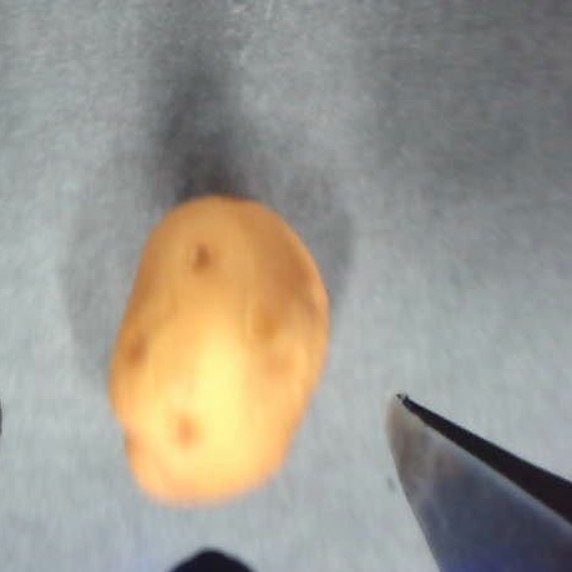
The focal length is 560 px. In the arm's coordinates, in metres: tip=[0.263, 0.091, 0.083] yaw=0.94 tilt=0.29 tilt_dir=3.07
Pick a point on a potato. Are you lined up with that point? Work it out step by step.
Potato: pixel (221, 348)
Where the gripper would land: (217, 377)
Error right in the image ≈ 0.001 m
Error up in the image ≈ 0.008 m
Image right, in the arm's axes = (cos(yaw), sin(yaw)) = (cos(0.94), sin(0.94)) = (0.590, 0.808)
Image up, in the arm's axes = (-sin(yaw), cos(yaw)) = (-0.808, 0.590)
Move = error right * image right + error up * image up = 0.001 * (0.590, 0.808) + 0.008 * (-0.808, 0.590) = (-0.006, 0.006) m
New position = tip + move = (0.263, 0.091) + (-0.006, 0.006) = (0.257, 0.097) m
Length of the move = sqrt((-0.006)^2 + 0.006^2) = 0.008 m
Lined up (within 0.02 m)? 0.008 < 0.02, so yes
